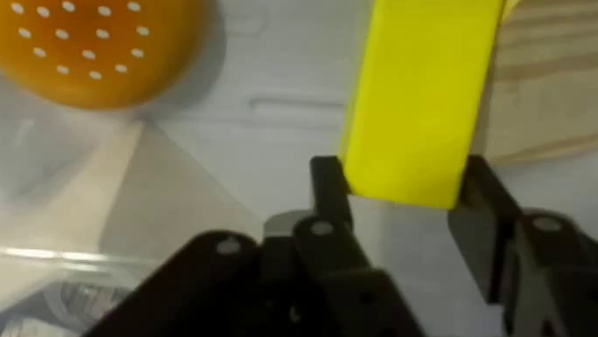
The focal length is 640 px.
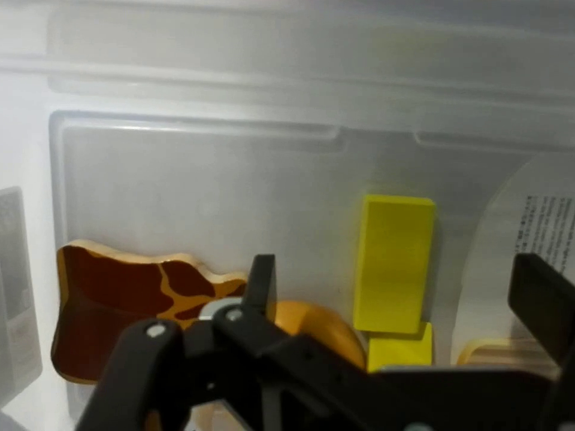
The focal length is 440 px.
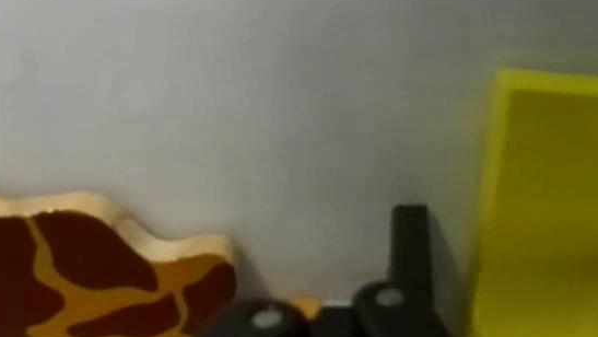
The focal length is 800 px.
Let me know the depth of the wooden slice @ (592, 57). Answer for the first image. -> 7.2 inches
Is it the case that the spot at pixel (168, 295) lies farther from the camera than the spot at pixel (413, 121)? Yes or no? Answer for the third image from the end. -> no
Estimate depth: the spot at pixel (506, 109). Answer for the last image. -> 5.8 inches
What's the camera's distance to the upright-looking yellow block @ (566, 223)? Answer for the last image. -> 6.0 inches
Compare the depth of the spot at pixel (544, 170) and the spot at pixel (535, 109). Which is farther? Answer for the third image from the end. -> the spot at pixel (544, 170)
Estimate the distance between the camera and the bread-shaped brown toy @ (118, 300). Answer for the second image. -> 7.8 inches
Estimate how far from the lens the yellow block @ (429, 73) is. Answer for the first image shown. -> 6.0 inches
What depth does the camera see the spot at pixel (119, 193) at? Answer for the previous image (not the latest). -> 8.0 inches
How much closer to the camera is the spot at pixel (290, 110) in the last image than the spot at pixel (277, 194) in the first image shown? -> 3.2 inches
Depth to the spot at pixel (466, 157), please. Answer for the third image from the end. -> 6.3 inches
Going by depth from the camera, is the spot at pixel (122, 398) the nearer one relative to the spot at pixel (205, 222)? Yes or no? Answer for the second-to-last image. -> yes
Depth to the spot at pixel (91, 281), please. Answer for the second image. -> 7.7 inches
